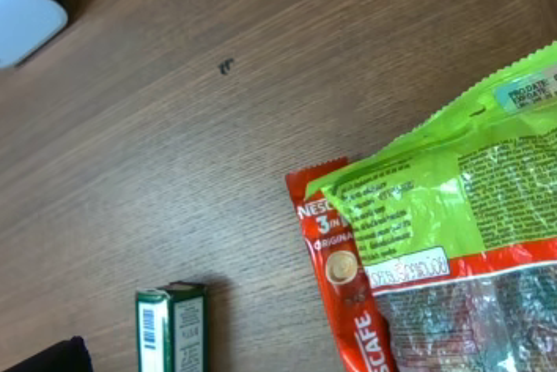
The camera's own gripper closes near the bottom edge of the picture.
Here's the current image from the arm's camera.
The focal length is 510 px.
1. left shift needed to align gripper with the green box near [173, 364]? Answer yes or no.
yes
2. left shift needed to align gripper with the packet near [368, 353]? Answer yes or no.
no
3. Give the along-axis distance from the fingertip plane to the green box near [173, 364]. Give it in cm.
14.1 cm
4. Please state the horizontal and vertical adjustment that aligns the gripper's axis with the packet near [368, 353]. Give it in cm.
right 1.6 cm, down 10.9 cm
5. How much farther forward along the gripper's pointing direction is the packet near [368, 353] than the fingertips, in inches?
4.7 in
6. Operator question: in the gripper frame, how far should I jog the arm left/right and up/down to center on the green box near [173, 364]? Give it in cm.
left 9.0 cm, down 13.8 cm
